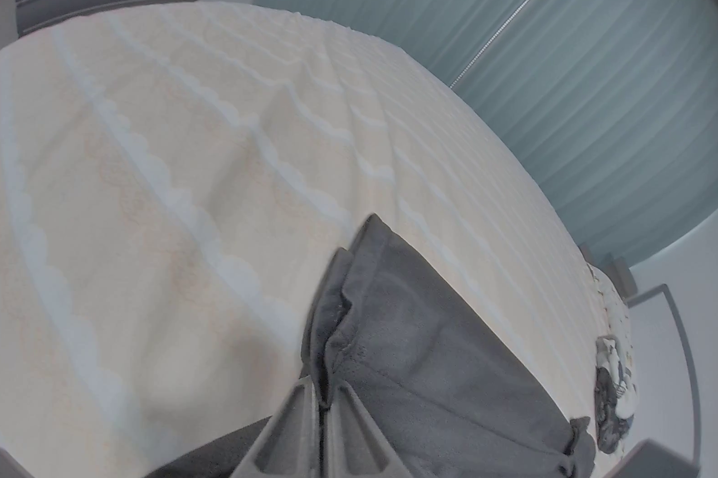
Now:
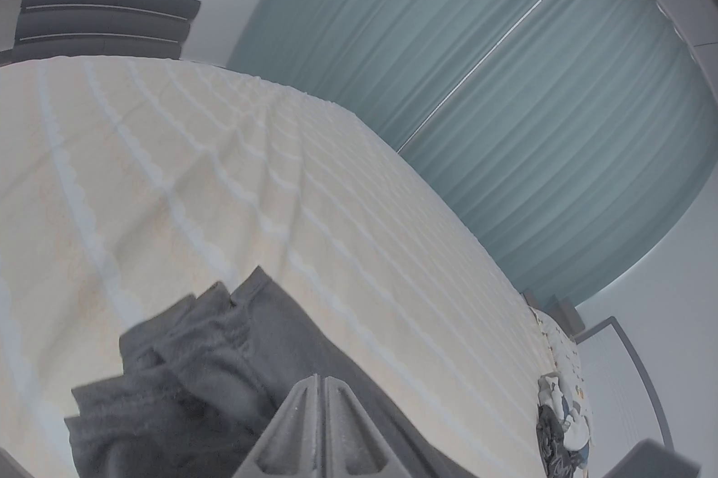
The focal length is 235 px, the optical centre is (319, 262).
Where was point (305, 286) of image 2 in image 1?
[419, 235]
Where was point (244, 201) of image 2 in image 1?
[337, 139]
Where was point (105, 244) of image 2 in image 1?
[191, 199]
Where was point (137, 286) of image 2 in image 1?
[245, 249]
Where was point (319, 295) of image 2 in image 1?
[432, 245]
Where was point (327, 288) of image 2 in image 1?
[437, 238]
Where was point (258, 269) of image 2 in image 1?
[374, 218]
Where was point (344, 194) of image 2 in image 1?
[424, 132]
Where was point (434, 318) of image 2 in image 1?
[522, 270]
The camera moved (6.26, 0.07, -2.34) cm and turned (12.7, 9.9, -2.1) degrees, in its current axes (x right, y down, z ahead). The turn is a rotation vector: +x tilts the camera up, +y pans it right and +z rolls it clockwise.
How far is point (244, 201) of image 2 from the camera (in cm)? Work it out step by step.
Match in image 1: (337, 139)
Lens distortion: too large to triangulate
Depth by eye ≈ 23.6 cm
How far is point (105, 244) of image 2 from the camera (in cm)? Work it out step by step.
Match in image 1: (191, 199)
Lens distortion: too large to triangulate
Depth by eye ≈ 12.9 cm
